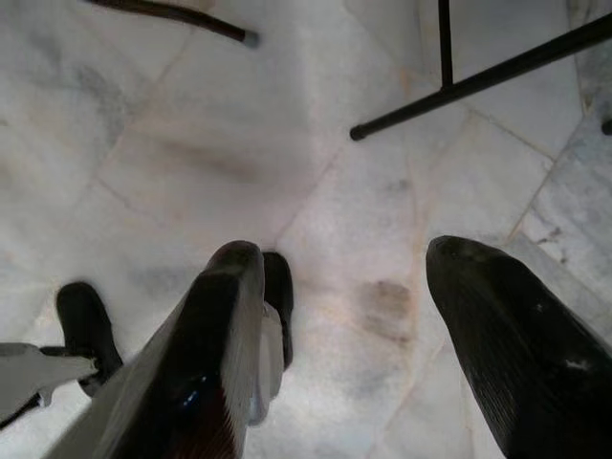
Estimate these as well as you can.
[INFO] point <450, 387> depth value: 25.6 in
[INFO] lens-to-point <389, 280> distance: 25.6 in
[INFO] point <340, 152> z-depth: 25.5 in
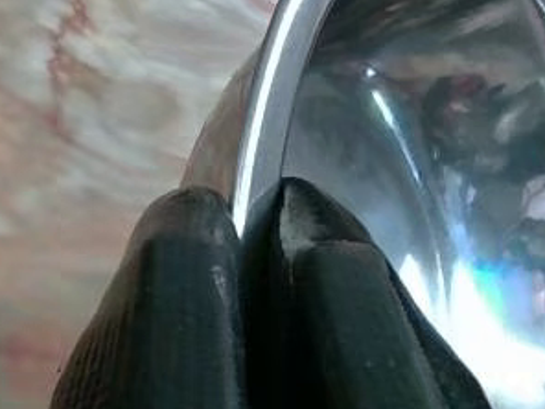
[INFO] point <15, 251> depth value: 10.8 in
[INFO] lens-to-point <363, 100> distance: 7.4 in
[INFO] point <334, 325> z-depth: 2.7 in
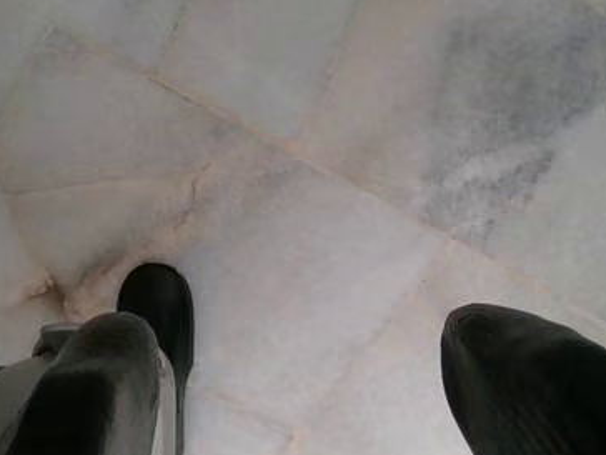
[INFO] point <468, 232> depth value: 25.7 in
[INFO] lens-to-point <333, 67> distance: 25.4 in
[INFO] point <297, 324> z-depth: 24.8 in
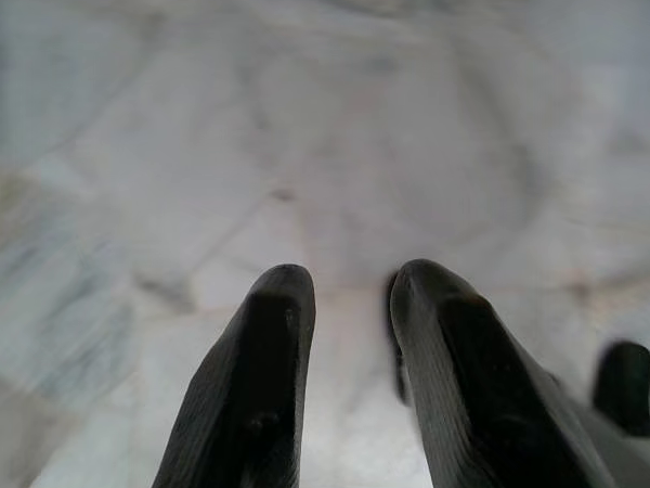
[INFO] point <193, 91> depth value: 33.0 in
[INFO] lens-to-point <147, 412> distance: 28.6 in
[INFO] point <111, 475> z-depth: 28.9 in
